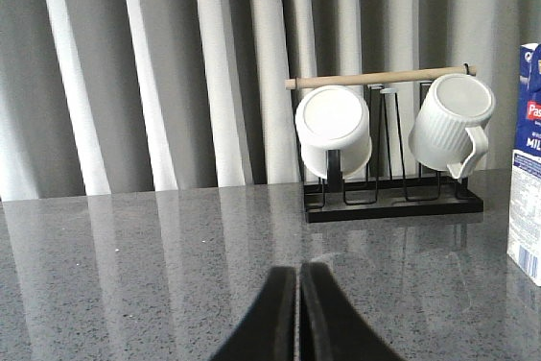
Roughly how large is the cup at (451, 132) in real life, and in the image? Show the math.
Actual span ≈ 12.0 cm
Edge pixels: (436, 169), (475, 78)
Apparent span = √((475 - 436)² + (169 - 78)²) = 99 px
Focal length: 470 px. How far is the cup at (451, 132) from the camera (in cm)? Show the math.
Distance from the camera = focal length · actual span / apparent span = 470 · 12.0 / 99 = 57.0 cm
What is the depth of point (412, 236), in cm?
53.6
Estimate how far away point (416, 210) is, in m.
0.60
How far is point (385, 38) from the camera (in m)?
0.73
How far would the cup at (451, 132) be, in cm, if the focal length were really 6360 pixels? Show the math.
Distance from the camera = focal length · actual span / apparent span = 6360 · 12.0 / 99 = 770.9 cm
